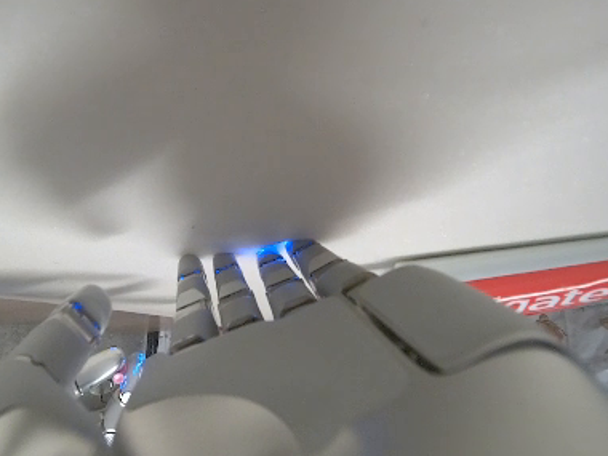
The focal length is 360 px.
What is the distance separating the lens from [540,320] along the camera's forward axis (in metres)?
0.56

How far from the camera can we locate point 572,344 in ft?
1.75

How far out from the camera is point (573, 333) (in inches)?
20.99

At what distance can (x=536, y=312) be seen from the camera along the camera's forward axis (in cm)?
20.9

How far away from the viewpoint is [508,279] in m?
0.19
